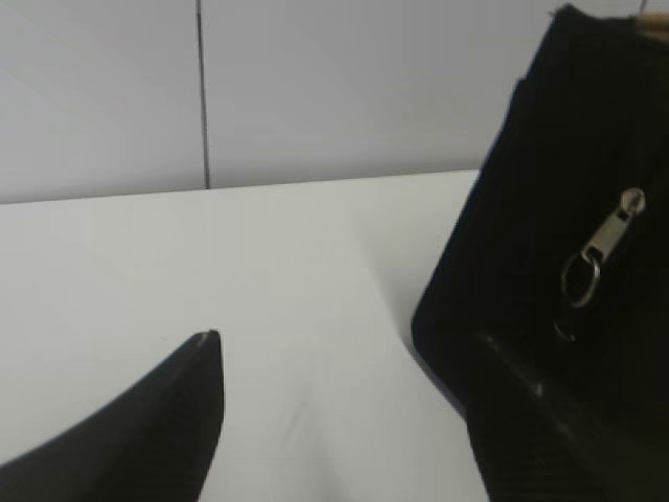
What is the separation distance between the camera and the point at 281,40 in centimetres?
41.2

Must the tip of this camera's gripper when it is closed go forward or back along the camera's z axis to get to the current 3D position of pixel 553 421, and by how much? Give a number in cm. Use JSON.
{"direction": "back", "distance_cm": 3.9}

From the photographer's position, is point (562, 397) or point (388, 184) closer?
point (562, 397)

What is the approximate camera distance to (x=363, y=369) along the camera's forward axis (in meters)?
0.28

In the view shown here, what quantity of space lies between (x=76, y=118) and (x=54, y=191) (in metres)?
0.07

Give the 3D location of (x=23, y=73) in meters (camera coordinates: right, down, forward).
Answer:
(-0.222, -0.114, 0.370)

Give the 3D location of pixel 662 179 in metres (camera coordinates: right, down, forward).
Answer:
(0.116, -0.019, 0.184)

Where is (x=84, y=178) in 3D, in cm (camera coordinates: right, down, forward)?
(-20.6, -4.5, 42.5)

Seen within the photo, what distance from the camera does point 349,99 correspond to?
1.498 feet

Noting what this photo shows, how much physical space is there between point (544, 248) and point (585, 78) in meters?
0.07

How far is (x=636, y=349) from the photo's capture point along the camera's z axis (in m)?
0.19

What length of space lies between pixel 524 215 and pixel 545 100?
1.94 inches

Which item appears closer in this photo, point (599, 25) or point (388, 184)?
point (599, 25)

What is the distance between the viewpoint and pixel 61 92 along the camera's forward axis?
38.5 cm

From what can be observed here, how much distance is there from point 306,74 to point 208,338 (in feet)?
1.17

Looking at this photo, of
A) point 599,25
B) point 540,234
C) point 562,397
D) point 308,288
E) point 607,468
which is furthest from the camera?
point 308,288

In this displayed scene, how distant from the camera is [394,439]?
0.24 m

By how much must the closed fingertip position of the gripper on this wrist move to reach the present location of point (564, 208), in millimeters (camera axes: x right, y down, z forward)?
(92, -42, 91)

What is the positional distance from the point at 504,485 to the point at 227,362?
20.4cm

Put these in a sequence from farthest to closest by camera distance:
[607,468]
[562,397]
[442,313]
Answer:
[442,313]
[562,397]
[607,468]

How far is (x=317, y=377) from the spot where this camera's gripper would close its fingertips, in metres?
0.16

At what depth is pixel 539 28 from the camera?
468 millimetres

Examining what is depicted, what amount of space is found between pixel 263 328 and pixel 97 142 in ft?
0.74

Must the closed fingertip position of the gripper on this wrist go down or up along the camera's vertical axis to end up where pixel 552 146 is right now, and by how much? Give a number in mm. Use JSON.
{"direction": "up", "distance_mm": 67}

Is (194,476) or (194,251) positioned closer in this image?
(194,476)

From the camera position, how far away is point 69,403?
252 millimetres

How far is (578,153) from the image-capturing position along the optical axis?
0.20 m
